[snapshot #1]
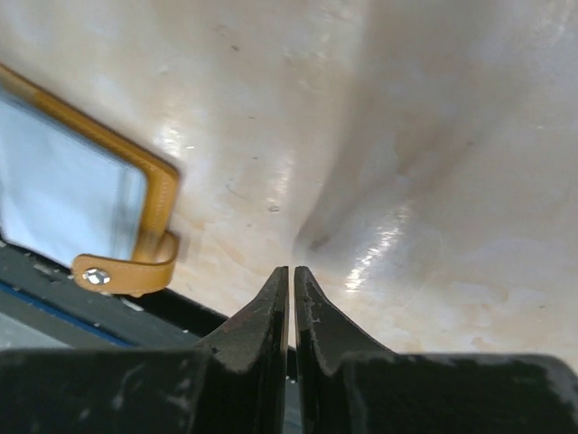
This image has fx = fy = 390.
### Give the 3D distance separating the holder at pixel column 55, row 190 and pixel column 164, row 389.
about 6.2 in

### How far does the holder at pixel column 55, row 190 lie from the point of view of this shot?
about 6.4 in

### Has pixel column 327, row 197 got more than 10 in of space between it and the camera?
nope

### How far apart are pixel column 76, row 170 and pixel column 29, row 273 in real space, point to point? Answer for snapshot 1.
about 6.1 in

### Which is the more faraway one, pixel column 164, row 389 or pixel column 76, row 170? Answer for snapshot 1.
pixel column 76, row 170

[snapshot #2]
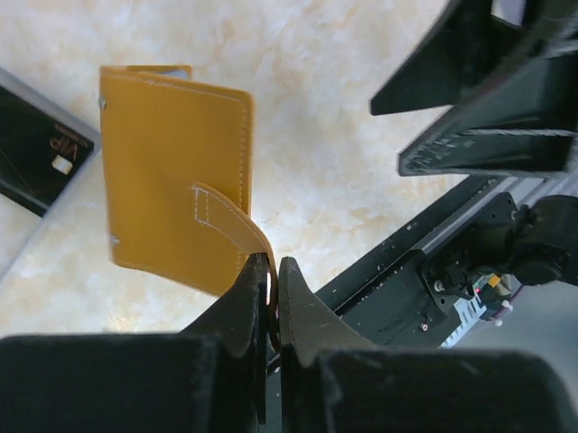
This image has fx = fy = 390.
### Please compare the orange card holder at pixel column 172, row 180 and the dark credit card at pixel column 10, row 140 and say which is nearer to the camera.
the orange card holder

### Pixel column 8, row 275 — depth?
about 11.3 in

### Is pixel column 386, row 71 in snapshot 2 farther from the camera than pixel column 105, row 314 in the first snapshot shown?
yep

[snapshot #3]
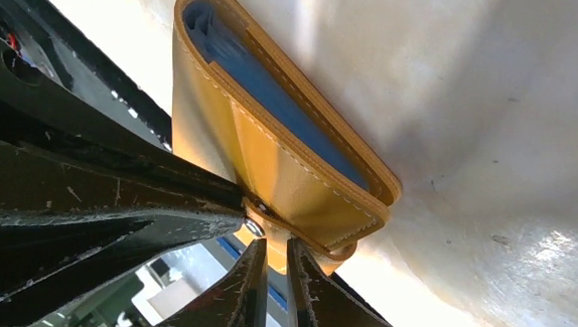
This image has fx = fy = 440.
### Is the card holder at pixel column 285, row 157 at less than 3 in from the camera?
nope

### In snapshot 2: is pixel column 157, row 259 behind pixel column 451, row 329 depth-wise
nope

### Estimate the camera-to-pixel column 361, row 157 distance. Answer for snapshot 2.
about 17.7 in

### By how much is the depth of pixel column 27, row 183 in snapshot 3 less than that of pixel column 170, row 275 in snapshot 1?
3.6 in

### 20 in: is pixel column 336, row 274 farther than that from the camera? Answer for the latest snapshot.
nope

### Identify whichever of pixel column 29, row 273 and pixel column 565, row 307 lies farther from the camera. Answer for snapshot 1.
pixel column 29, row 273

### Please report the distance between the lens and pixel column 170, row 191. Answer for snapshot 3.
about 4.9 in

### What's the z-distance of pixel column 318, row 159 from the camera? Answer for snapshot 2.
about 16.7 in

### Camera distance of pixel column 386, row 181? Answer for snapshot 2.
about 18.3 in

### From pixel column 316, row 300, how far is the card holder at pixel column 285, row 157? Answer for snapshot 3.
about 1.5 in

